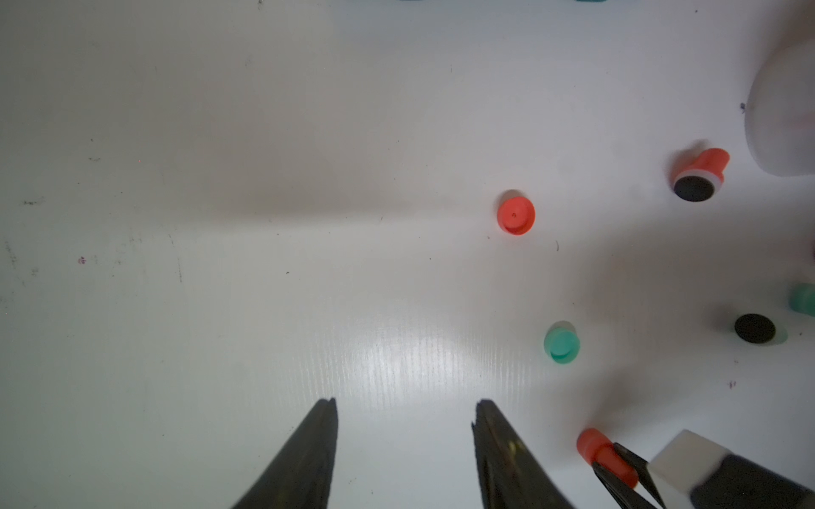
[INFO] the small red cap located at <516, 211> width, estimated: 0.027m
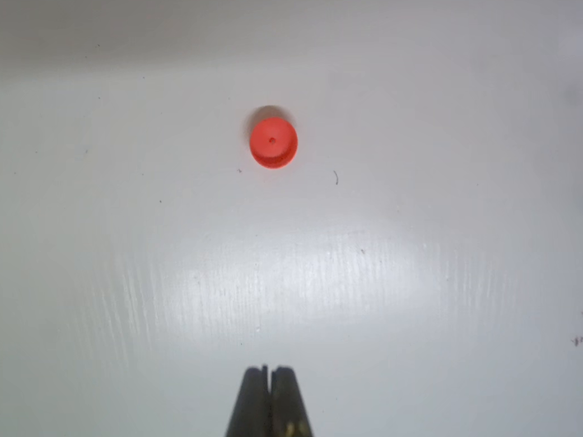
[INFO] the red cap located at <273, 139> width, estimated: 0.026m
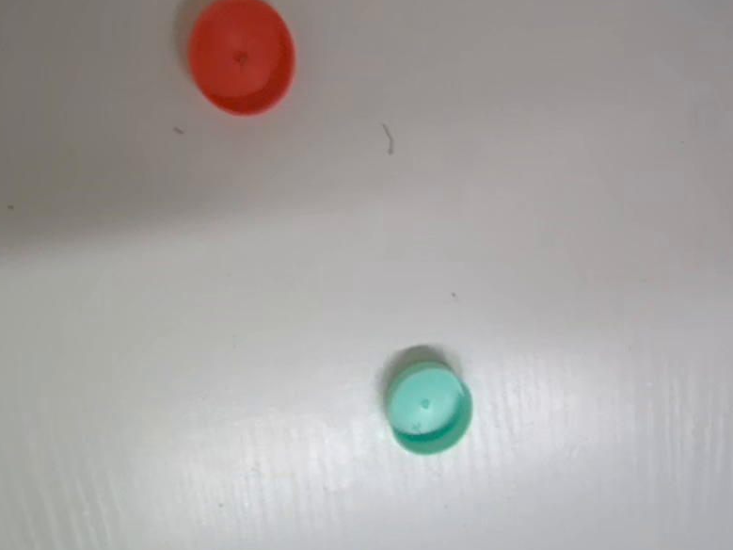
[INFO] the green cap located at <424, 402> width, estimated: 0.026m
